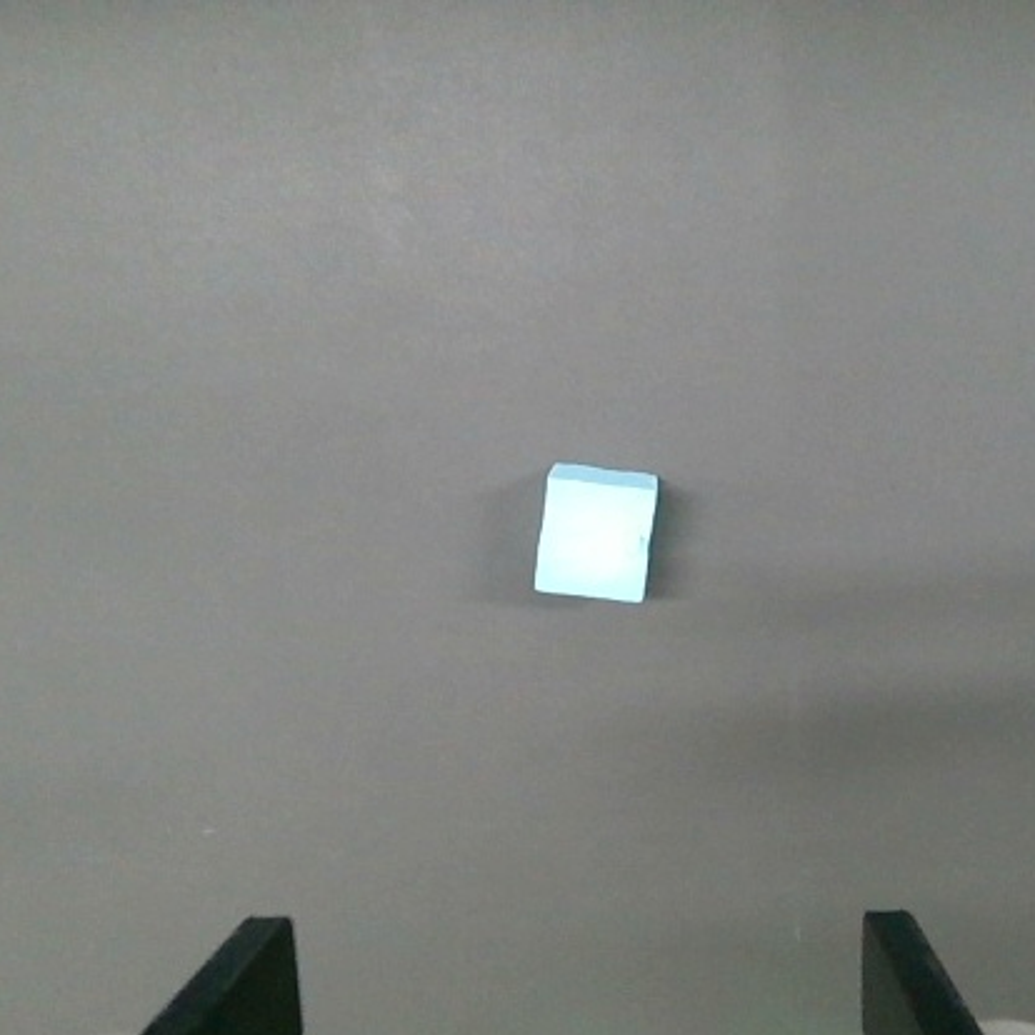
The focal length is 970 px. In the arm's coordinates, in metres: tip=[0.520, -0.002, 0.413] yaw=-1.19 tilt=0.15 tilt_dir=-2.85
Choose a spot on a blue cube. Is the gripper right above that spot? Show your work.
Blue cube: pixel (596, 533)
Where the gripper would land: (634, 564)
Gap right in the picture: about -0.019 m
Gap up in the picture: about 0.016 m
Picture right, in the arm's axes = (cos(yaw), sin(yaw)) = (cos(-1.19), sin(-1.19)) = (0.372, -0.928)
Picture up, in the arm's axes = (-sin(yaw), cos(yaw)) = (0.928, 0.372)
Move = gap right * picture right + gap up * picture up = -0.019 * (0.372, -0.928) + 0.016 * (0.928, 0.372) = (0.008, 0.024) m
Target = tip + move = (0.520, -0.002) + (0.008, 0.024) = (0.528, 0.022) m
Distance to move = sqrt(0.008^2 + 0.024^2) = 0.025 m
Lined up (within 0.02 m)? 0.025 >= 0.02, so no
